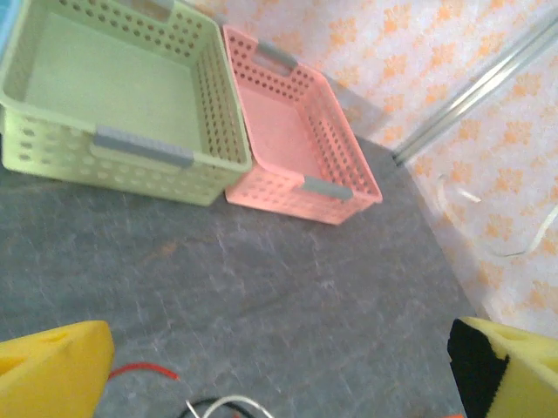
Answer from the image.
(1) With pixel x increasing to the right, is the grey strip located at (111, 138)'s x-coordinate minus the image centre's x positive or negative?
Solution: negative
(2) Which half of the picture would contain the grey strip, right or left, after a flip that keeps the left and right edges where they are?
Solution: left
